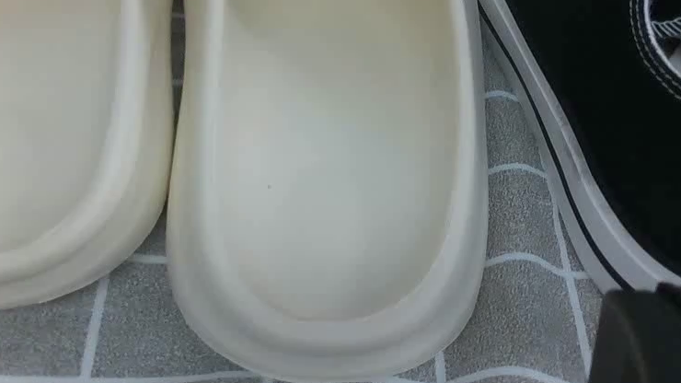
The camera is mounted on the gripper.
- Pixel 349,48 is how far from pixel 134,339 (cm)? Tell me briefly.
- Going straight from pixel 134,339 to pixel 349,48 covers 12.0 cm.
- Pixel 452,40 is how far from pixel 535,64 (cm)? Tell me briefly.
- Going straight from pixel 535,64 to pixel 452,40 covers 3.5 cm.
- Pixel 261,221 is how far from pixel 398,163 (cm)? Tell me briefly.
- Going straight from pixel 398,163 to pixel 261,221 covers 4.7 cm.
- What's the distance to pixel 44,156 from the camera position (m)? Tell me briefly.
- Pixel 44,156 sits 0.238 m from the camera.
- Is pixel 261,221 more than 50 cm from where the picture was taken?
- Nope
